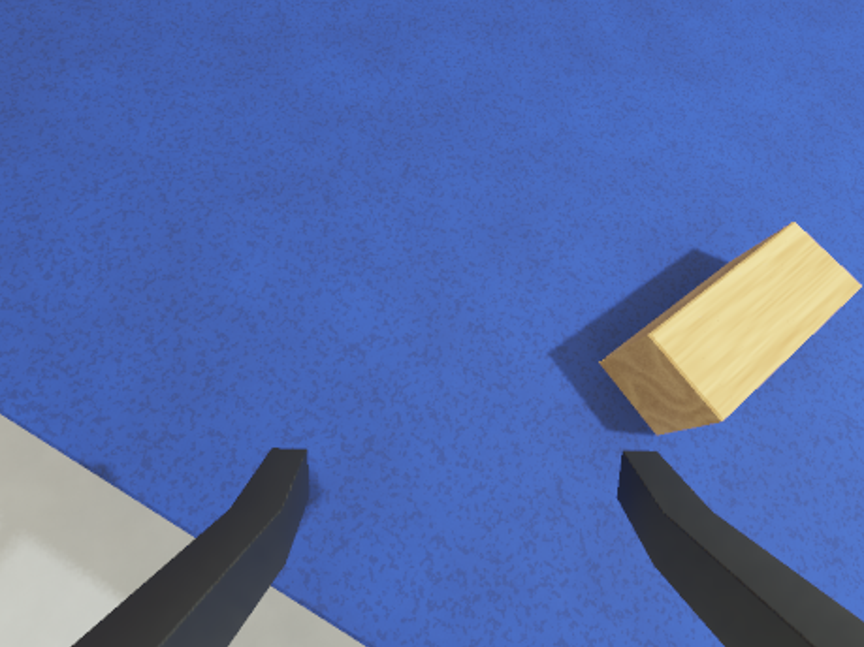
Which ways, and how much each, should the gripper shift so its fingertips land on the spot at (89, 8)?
left: 26.1 centimetres, then up: 18.6 centimetres, then forward: 27.8 centimetres

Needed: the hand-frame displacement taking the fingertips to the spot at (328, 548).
left: 5.7 centimetres, then down: 10.0 centimetres, then forward: 8.0 centimetres

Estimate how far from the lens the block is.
23.8 centimetres

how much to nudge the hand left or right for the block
right: 14.3 centimetres

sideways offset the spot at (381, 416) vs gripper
left: 3.5 centimetres

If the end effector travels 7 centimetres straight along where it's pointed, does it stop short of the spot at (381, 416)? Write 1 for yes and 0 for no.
1

